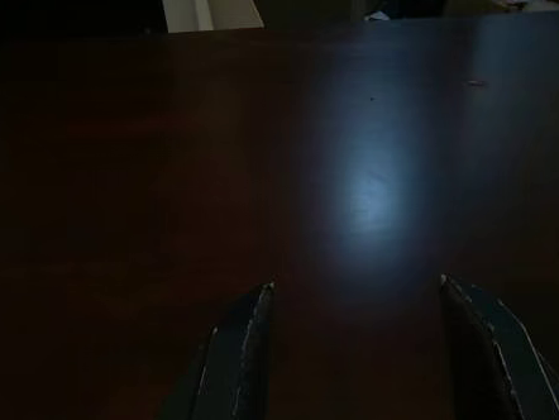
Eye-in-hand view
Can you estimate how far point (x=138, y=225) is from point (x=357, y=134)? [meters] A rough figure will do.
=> It comes to 0.21 m.
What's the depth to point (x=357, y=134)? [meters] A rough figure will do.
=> It's about 0.47 m away.
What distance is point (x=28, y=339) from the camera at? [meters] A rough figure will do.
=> It's roughly 0.29 m from the lens.
